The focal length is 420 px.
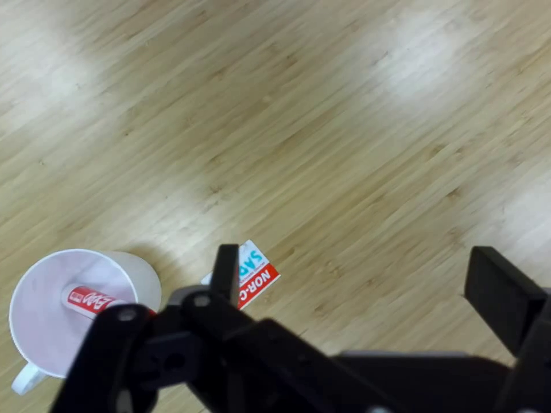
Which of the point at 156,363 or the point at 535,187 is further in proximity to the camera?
the point at 535,187

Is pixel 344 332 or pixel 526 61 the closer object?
pixel 344 332

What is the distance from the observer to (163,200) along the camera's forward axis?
12.98 inches

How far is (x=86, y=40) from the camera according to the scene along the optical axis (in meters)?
0.33

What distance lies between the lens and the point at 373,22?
350 mm

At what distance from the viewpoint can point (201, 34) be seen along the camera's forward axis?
0.34 meters

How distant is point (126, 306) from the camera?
0.11 metres

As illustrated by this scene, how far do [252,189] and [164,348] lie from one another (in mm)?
230

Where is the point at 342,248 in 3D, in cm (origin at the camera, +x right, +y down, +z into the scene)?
(5.3, 3.4, 33.6)

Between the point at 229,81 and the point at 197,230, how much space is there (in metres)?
0.12

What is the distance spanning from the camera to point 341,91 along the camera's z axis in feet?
1.13

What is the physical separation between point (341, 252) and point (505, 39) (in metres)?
0.23

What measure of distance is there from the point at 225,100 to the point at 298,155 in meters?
0.07

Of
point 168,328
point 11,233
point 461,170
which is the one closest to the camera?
point 168,328

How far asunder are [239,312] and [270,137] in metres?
0.24

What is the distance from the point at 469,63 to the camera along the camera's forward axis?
354 millimetres

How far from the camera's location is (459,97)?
351 millimetres

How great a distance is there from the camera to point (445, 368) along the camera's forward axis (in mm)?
92

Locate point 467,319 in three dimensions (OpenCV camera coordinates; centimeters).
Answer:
(15.5, 9.1, 33.9)

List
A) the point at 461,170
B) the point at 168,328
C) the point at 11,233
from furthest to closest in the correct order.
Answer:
the point at 461,170 > the point at 11,233 > the point at 168,328

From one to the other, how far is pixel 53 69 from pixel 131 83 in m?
0.06

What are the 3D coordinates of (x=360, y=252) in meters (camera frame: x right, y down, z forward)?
(0.068, 0.037, 0.337)

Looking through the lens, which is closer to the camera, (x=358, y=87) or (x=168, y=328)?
(x=168, y=328)
